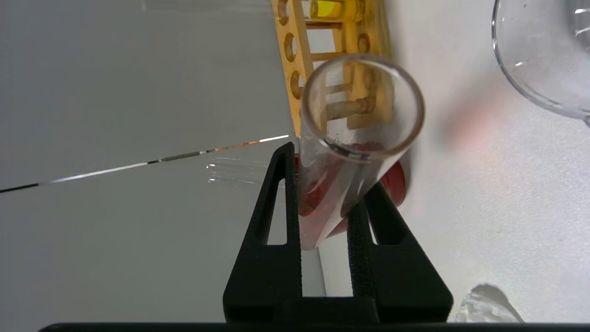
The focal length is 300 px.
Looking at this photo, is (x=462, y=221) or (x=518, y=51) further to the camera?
(x=462, y=221)

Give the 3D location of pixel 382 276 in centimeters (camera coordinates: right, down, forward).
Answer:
(2.2, 2.7, 7.2)

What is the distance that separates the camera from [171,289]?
0.41 metres

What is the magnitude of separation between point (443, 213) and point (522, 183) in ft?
0.23

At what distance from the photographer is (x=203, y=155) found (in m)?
0.41

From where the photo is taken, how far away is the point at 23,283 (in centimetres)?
34.9

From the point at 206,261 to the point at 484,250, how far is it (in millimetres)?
344

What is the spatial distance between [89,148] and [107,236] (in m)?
0.11

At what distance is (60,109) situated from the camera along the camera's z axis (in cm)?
35.0

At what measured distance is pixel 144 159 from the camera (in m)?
0.39

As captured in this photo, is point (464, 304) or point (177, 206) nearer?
point (464, 304)

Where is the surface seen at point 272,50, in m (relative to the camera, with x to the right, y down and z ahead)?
(-0.029, -0.169, 0.442)

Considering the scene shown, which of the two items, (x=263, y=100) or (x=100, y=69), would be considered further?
(x=263, y=100)

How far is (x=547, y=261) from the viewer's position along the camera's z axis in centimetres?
18.1

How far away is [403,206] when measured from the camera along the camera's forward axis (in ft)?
0.93

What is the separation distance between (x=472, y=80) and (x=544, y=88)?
4.3cm

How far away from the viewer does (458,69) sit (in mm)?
206

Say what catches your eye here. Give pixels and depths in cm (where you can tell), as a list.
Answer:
- tube [355,138]
- crumpled white tissue [484,304]: 22.6 cm
